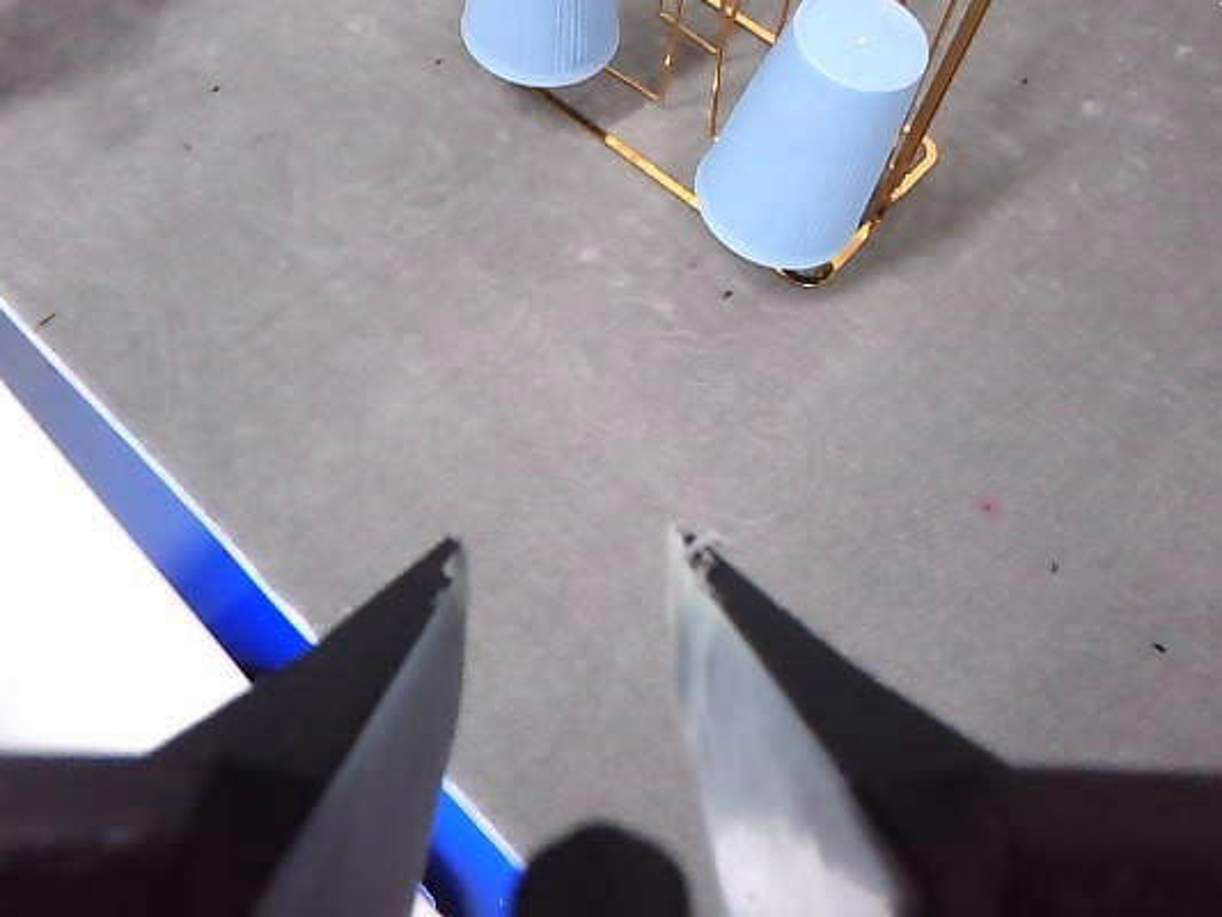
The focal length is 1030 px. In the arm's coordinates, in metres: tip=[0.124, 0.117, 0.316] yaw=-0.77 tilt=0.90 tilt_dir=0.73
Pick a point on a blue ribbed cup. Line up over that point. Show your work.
Blue ribbed cup: at (539, 21)
Spot straight below the gripper: (509, 834)
Error right in the image: about -0.003 m
Error up in the image: about 0.345 m
Image right, in the arm's axes = (cos(yaw), sin(yaw)) = (cos(-0.77), sin(-0.77)) = (0.718, -0.696)
Image up, in the arm's axes = (-sin(yaw), cos(yaw)) = (0.696, 0.718)
Move = error right * image right + error up * image up = -0.003 * (0.718, -0.696) + 0.345 * (0.696, 0.718) = (0.238, 0.250) m
Goal = tip + move = (0.124, 0.117) + (0.238, 0.250) = (0.362, 0.367) m
Length of the move = sqrt(0.238^2 + 0.250^2) = 0.345 m
Lined up already (within 0.02 m)? 0.345 >= 0.02, so no
